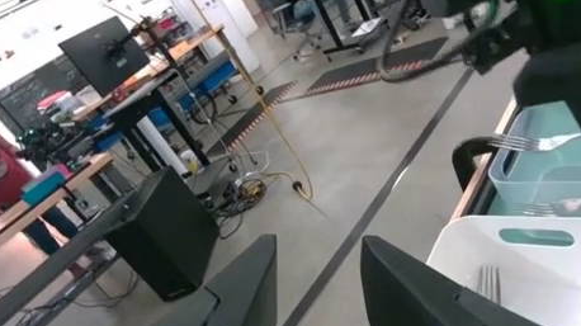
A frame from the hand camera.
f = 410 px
Please tell me the depth of point x=280, y=184 as seen from the camera.
[A] 10.60 metres
[B] 5.49 metres
[C] 2.84 metres

C

Please determine whether point x=39, y=299 is closer to the camera than point x=546, y=42.
[A] No
[B] Yes

A

Please identify which of point x=88, y=291 and point x=189, y=212 is nearest the camera.
[A] point x=88, y=291
[B] point x=189, y=212

B

Measure point x=280, y=184 to point x=524, y=15, straight line.
[A] 2.55 metres
[B] 5.42 metres

A

